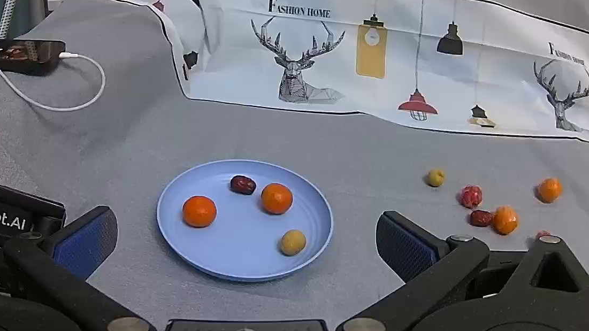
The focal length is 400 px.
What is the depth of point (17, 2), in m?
0.87
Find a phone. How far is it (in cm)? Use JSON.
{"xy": [35, 57], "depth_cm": 43.1}
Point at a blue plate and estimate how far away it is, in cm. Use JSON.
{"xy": [237, 248], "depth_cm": 42.5}
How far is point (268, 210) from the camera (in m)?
0.47
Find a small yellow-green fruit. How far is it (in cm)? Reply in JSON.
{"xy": [293, 240], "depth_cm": 41.7}
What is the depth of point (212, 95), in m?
0.75
